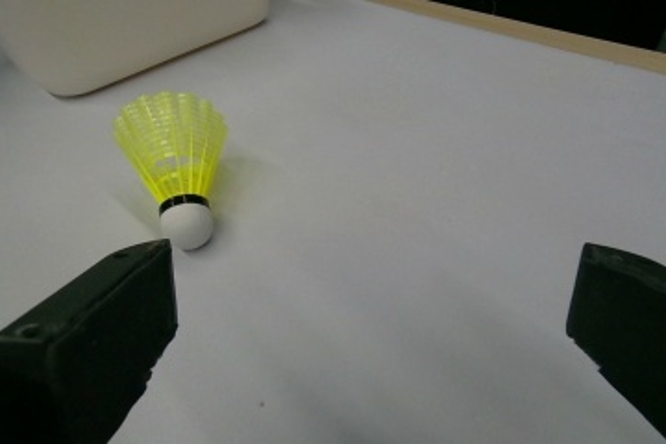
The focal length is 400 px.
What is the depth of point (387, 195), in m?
0.235
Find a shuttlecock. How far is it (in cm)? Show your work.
Location: (169, 124)
Edge pixels: (145, 184), (222, 145)
Span in pixels = √((222 - 145)² + (184 - 145)²) = 86 px
True span ≈ 5.0 cm
Depth = focal length · true span / span in pixels = 400 · 5.0 / 86 = 23.3 cm
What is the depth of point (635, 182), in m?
0.226
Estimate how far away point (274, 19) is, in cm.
44.9
